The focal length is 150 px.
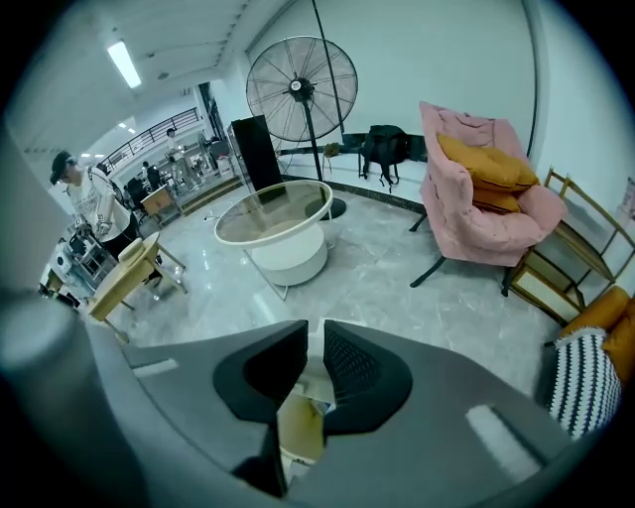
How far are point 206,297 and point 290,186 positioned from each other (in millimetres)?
986

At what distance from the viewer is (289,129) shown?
95.6cm

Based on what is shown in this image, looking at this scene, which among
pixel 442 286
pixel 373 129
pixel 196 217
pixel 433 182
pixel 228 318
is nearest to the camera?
pixel 433 182

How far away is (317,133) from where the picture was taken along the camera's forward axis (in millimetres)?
1016

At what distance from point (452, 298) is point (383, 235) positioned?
61.3cm

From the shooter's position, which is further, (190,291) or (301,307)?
(190,291)

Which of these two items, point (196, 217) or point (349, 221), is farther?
point (196, 217)

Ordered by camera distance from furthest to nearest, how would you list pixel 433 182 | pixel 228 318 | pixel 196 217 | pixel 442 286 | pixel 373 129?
pixel 196 217
pixel 373 129
pixel 228 318
pixel 442 286
pixel 433 182

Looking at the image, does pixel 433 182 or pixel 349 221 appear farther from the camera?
pixel 349 221

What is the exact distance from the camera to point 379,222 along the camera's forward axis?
1173mm

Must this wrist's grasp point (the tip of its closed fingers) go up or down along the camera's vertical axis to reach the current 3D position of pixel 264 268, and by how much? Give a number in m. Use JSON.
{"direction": "down", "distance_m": 0.052}

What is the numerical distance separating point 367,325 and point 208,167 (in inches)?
202.44

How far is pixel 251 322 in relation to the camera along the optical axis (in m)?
0.734

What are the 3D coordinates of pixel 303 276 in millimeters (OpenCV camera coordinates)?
(-80, 150, 786)

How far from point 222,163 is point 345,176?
320.6cm

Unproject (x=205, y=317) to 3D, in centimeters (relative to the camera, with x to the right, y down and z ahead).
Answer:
(-72.9, 45.4, 78.3)

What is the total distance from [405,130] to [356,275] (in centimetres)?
130.8

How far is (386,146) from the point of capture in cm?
102.5

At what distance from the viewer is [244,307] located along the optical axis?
2.676 ft

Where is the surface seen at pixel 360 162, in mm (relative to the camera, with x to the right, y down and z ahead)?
(415, -840, 1310)

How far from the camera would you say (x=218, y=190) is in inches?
111.96

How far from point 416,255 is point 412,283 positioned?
0.770 feet

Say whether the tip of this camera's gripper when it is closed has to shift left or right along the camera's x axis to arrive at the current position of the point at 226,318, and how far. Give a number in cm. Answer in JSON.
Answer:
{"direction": "left", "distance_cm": 54.3}

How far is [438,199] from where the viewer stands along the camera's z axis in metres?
0.540

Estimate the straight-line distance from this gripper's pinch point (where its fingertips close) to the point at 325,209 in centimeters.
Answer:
52.1

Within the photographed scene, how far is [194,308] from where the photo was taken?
2.783ft

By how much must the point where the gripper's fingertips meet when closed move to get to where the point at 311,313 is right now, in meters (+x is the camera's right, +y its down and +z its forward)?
(-0.029, 0.282, 0.625)
